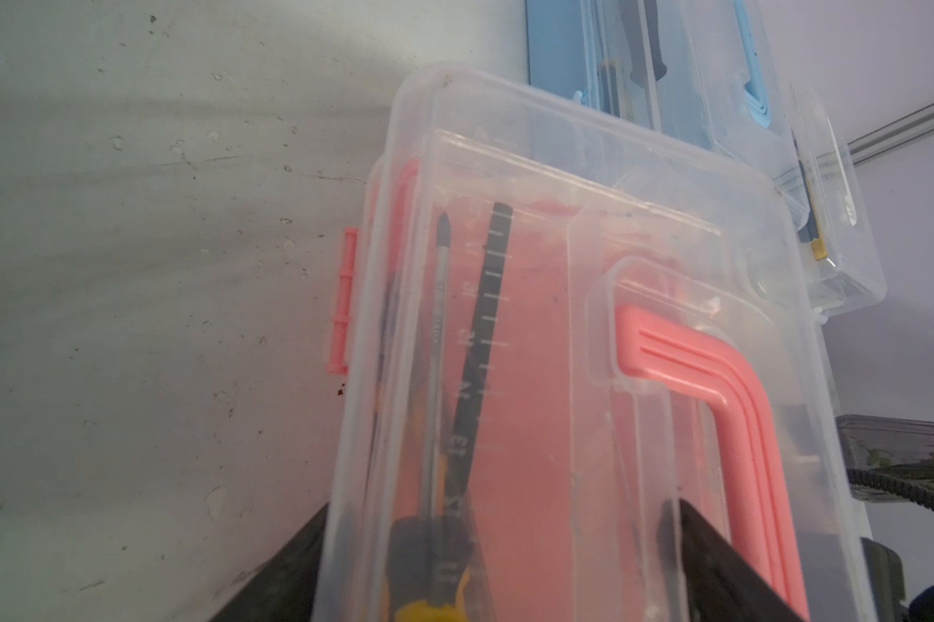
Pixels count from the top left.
Cam-frame gripper up/down to face the handle near x=672, y=354: up
the handle near x=672, y=354 offset from gripper (L/R): right: 0.040 meters
the handle near x=672, y=354 depth along approach from the jaw tips: 0.017 meters
